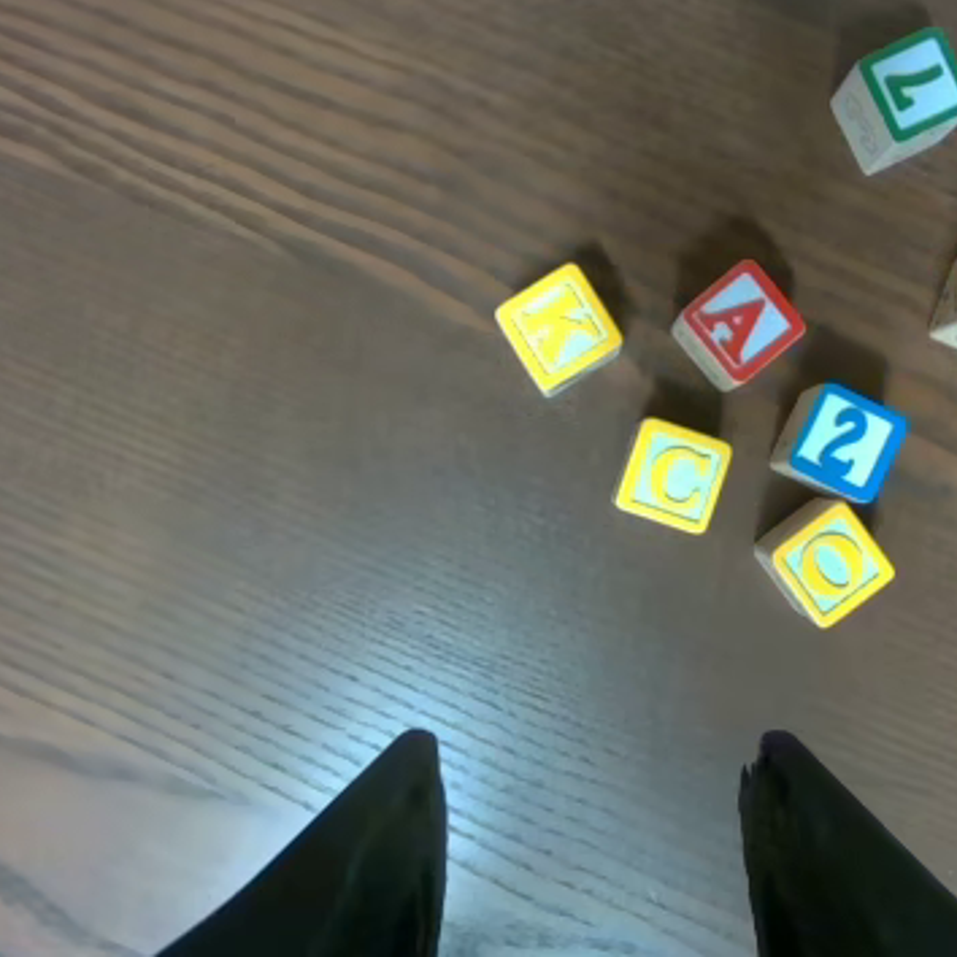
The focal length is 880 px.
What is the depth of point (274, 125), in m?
0.30
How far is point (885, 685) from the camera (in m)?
0.30
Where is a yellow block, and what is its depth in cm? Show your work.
Location: (555, 320)
Edges: (533, 287), (586, 372)
Span in the image = √((586 - 533)² + (372 - 287)²) = 100 px
Actual span ≈ 3.1 cm
Distance from the camera = focal length × actual span / span in the image = 880 × 3.1 / 100 = 27.3 cm
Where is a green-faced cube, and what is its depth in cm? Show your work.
Location: (901, 101)
Edges: (877, 51), (925, 148)
Span in the image = √((925 - 877)² + (148 - 51)²) = 108 px
Actual span ≈ 3.4 cm
Distance from the camera = focal length × actual span / span in the image = 880 × 3.4 / 108 = 27.7 cm
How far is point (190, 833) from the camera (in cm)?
30.1
